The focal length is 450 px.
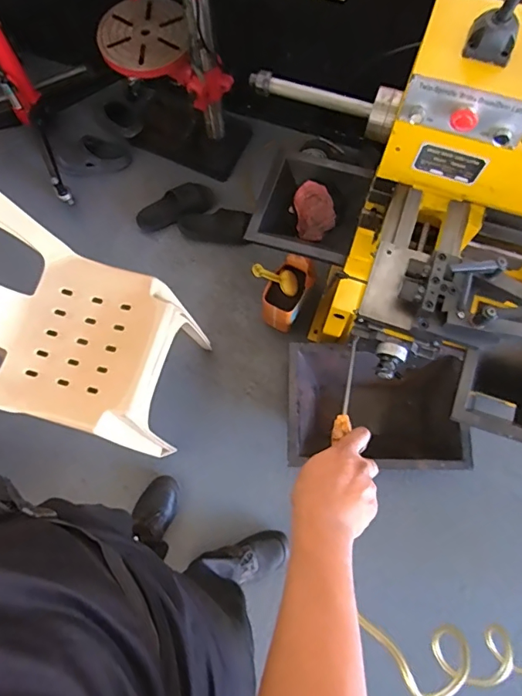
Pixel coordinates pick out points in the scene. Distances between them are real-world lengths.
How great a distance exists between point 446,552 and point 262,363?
29.55 inches

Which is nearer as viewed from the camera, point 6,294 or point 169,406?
point 6,294

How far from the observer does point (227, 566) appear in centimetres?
107.9

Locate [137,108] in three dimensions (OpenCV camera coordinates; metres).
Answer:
(-0.444, -0.864, 1.635)

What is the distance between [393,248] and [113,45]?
40.94 inches

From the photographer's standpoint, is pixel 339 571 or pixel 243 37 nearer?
pixel 339 571

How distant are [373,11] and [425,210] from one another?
27.97 inches

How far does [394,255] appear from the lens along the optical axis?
2.640 ft

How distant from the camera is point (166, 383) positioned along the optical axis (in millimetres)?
1388

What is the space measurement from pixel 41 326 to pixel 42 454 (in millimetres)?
578

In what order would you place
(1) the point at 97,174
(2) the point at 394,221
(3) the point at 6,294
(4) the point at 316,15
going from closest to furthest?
(2) the point at 394,221 → (3) the point at 6,294 → (4) the point at 316,15 → (1) the point at 97,174

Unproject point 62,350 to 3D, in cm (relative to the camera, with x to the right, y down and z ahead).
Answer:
(-43.9, 0.6, 100.3)

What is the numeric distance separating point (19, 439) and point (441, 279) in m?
1.288

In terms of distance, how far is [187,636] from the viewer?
472 millimetres

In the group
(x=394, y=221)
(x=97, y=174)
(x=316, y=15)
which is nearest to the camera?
(x=394, y=221)

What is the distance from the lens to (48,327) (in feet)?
3.317

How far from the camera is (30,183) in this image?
1454mm

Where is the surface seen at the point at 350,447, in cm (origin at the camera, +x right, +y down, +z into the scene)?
(10.1, 11.2, 51.3)

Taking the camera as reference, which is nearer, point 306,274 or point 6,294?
point 6,294

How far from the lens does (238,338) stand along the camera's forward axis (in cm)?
143.2

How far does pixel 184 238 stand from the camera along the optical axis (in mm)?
1498

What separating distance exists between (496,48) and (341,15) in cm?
71.4

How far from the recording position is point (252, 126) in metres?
1.611
